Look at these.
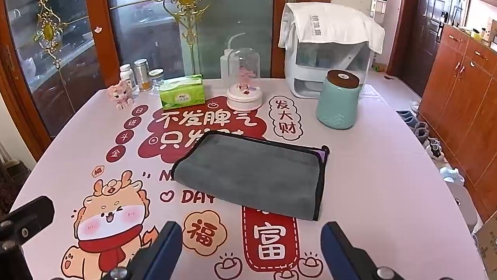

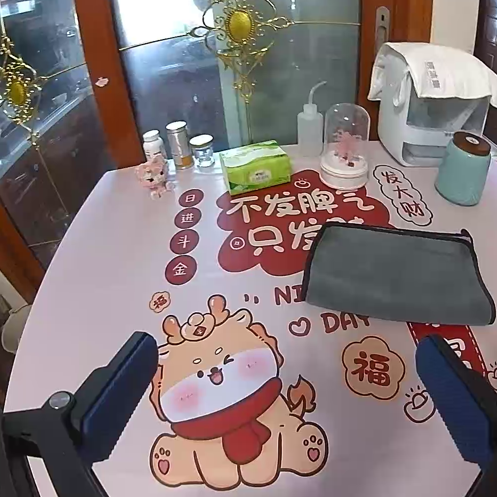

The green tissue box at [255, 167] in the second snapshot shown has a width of 13.8 cm.
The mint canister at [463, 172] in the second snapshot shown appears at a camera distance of 53.4 cm.
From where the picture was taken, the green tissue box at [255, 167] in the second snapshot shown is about 60.0 cm away.
